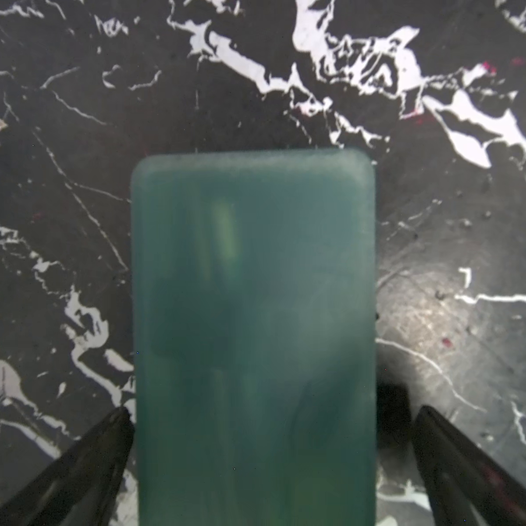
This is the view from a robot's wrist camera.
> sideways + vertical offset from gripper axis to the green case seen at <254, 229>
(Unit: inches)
0.2 inches to the left, then 2.3 inches up.
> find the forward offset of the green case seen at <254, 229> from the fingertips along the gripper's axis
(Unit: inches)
0.3 inches.
